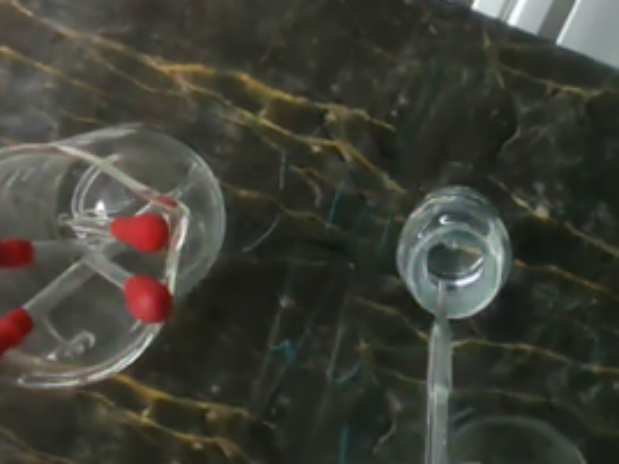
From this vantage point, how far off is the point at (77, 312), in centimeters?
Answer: 48.5 cm.
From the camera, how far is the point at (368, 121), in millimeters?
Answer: Roughly 457 mm.
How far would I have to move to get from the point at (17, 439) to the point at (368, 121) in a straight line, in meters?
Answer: About 0.216 m apart.
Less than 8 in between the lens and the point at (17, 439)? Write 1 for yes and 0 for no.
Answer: 0
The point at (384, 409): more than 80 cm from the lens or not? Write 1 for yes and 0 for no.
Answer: 0
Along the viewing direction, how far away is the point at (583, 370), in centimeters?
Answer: That's 46.4 cm.
